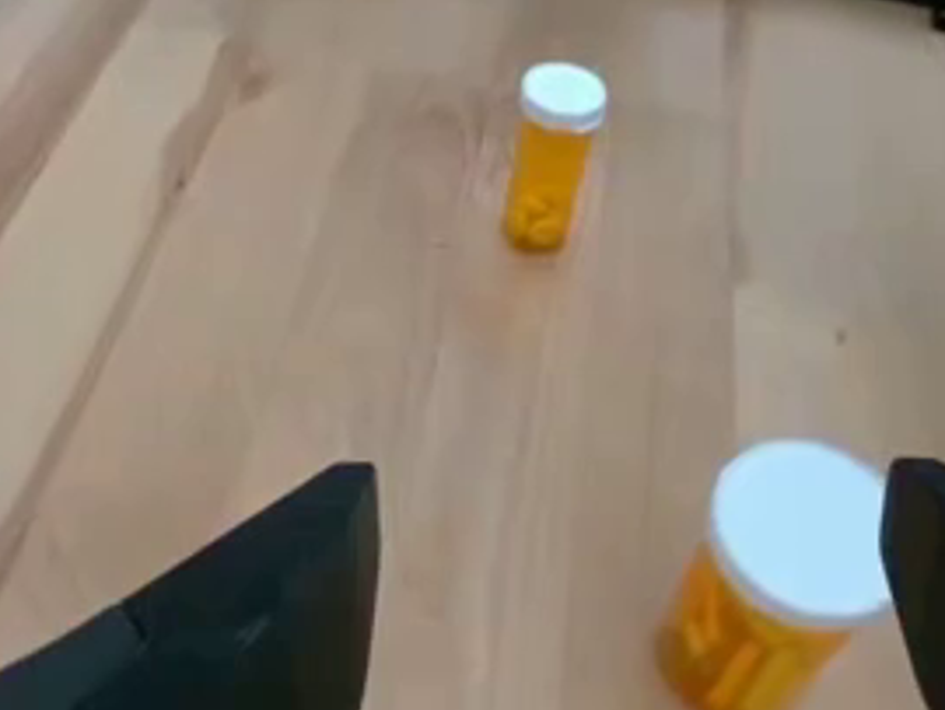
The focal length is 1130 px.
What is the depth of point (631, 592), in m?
0.301
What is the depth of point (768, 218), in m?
0.411
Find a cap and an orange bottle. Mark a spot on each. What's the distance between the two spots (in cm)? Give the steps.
Cap: pixel (799, 498), depth ≈ 25.0 cm
Orange bottle: pixel (782, 589), depth ≈ 23.5 cm
Difference across the image ≈ 1.8 cm
Depth difference = 25.0 - 23.5 = 1.5 cm
Straight-line distance = √(difference across the image² + depth difference²) = √(1.8² + 1.5²) = 2.3 cm
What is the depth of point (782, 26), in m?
0.501
